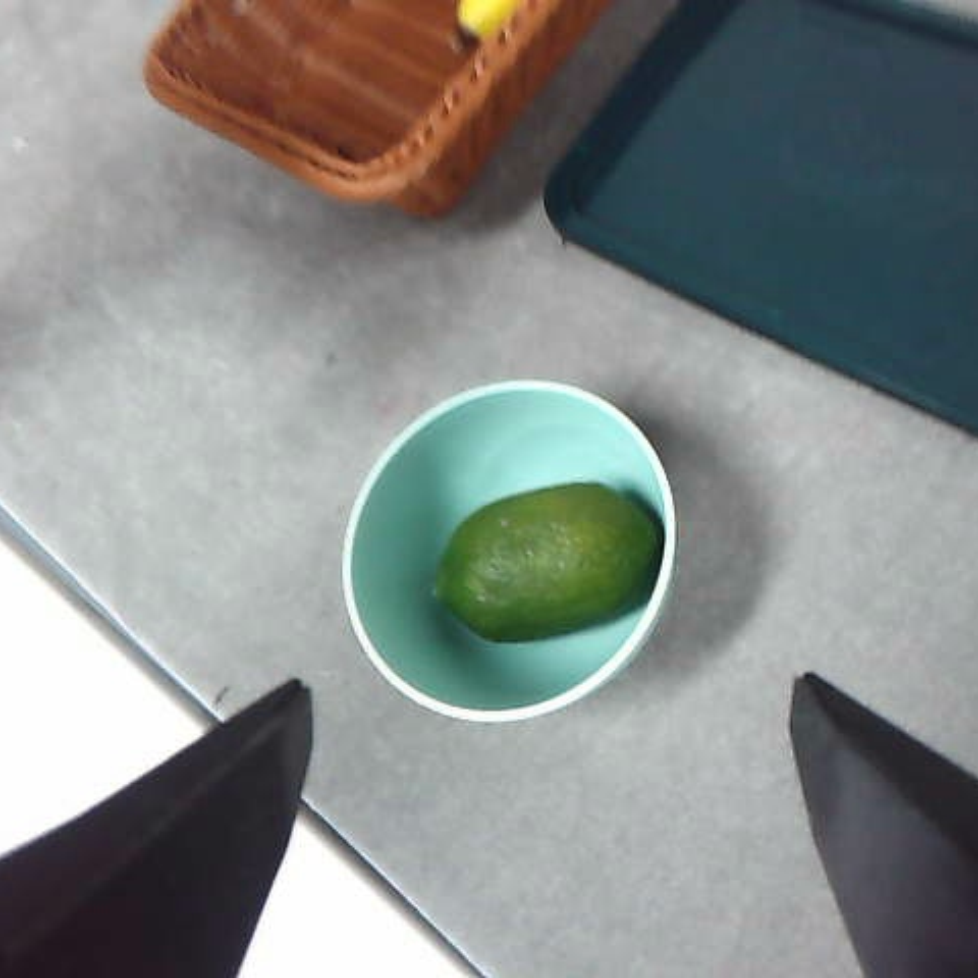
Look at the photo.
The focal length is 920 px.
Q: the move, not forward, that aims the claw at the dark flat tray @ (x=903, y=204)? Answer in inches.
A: Move the gripper 5.5 inches to the right and 1.7 inches up.
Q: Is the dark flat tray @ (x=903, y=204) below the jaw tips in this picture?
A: No.
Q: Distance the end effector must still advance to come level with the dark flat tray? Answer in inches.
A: About 10.9 inches along the axis.
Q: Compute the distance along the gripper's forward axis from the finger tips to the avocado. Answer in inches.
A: Roughly 6.9 inches.
